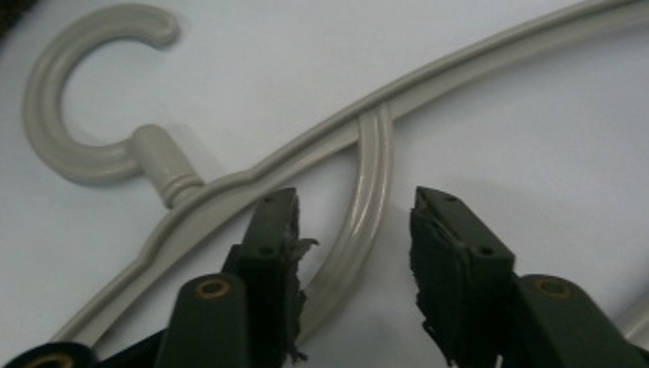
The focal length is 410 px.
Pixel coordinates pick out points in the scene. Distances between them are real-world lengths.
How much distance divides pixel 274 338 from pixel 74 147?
0.336ft

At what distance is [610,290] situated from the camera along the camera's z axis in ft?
0.36

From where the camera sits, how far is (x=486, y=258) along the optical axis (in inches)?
2.52

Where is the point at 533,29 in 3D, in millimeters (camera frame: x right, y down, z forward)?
(63, -46, 124)

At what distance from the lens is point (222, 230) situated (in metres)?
0.11

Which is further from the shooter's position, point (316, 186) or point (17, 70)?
point (17, 70)

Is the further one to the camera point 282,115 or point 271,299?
point 282,115

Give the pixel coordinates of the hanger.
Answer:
(366,190)

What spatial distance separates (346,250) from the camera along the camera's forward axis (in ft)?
0.38

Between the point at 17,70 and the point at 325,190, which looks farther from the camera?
the point at 17,70

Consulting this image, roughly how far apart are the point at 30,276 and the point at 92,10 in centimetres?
9.6

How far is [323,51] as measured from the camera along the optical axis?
0.14 meters

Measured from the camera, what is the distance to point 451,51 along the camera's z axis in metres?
0.13

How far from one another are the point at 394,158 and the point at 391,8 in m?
0.05

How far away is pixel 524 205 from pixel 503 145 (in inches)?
0.74

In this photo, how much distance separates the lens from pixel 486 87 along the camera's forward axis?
0.416ft

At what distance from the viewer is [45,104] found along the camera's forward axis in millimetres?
138

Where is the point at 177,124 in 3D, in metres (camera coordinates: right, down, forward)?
(-0.048, -0.019, 0.134)
